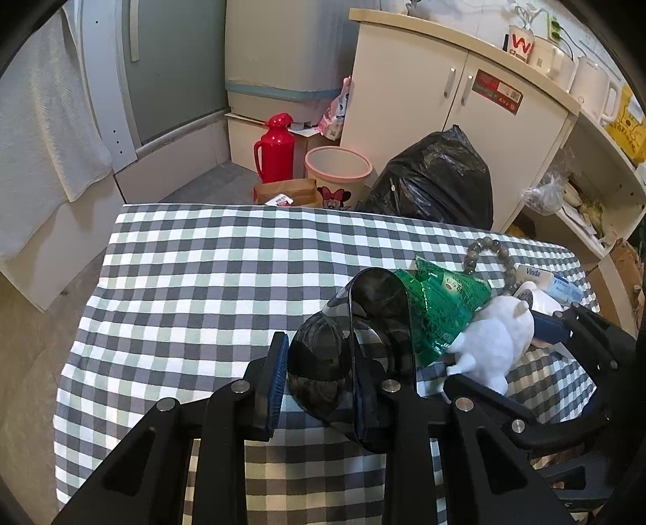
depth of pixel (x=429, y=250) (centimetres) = 19.2
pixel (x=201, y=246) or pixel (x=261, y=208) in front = pixel (x=201, y=246)
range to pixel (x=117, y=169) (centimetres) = 67.0
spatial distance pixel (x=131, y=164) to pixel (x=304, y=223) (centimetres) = 98.4
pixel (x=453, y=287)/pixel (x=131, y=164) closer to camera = pixel (x=453, y=287)
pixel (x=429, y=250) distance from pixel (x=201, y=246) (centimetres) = 17.8
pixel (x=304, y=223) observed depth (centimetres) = 18.3
